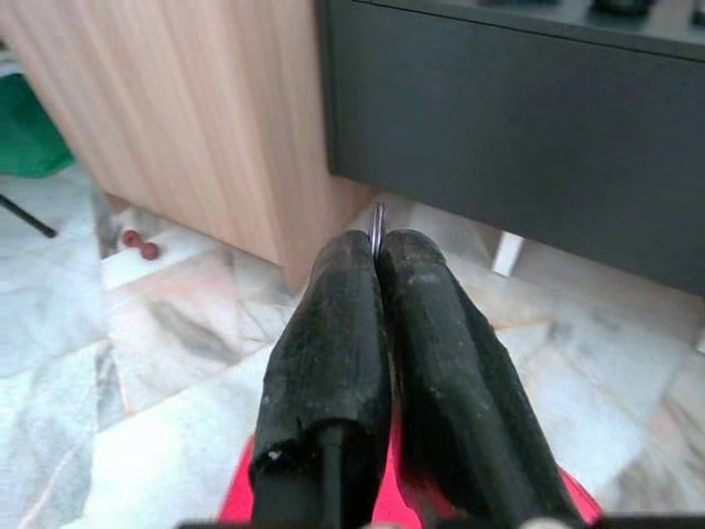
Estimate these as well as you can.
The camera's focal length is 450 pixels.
<question>Am I right that the spot at (474,61) is closer to the camera than the spot at (162,295), or not?
A) No B) Yes</question>
<answer>B</answer>
<question>Can you tell me which is farther away, the spot at (686,367) or the spot at (371,250)?
A) the spot at (686,367) B) the spot at (371,250)</question>
<answer>A</answer>
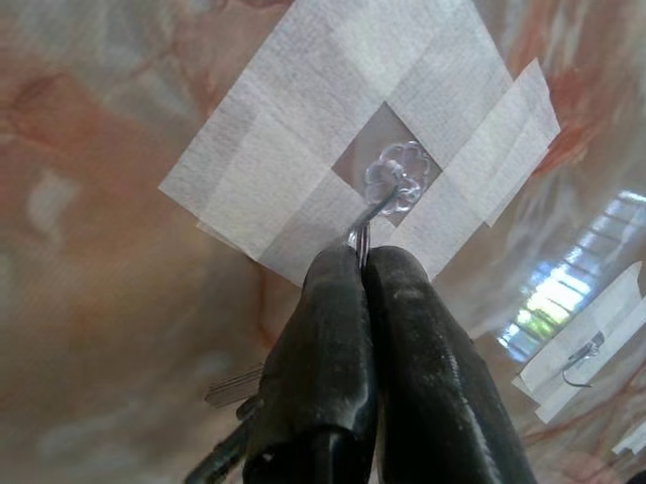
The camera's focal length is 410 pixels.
<question>Am I right that the spot at (100,370) is closer to the camera than the spot at (400,313), or not?
A) No B) Yes</question>
<answer>A</answer>
<question>Can you tell me which is farther away, the spot at (318,185) or the spot at (38,165)?
A) the spot at (38,165) B) the spot at (318,185)</question>
<answer>B</answer>
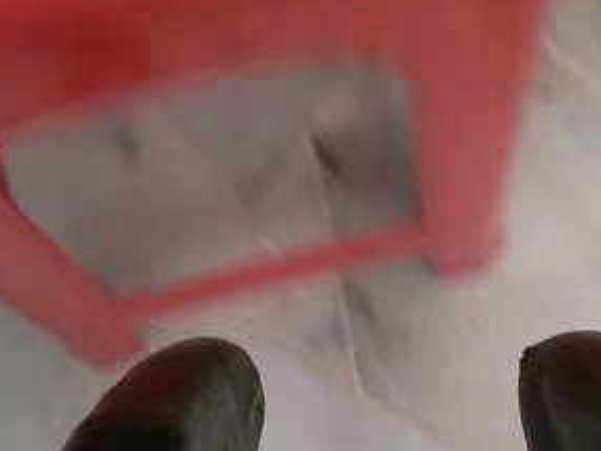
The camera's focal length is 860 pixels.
<question>Can you tell me which is farther away, the spot at (538,223) or the spot at (295,9)?
A) the spot at (538,223) B) the spot at (295,9)</question>
<answer>A</answer>
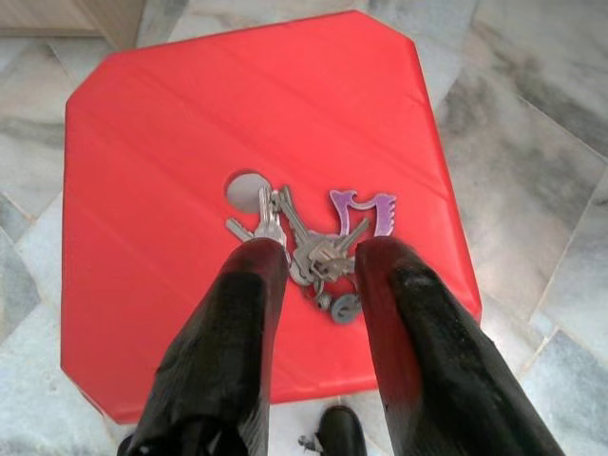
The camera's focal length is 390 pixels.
<question>Can you tell me which is farther away, the spot at (253,193) or the spot at (512,276)?
A) the spot at (512,276) B) the spot at (253,193)</question>
<answer>A</answer>
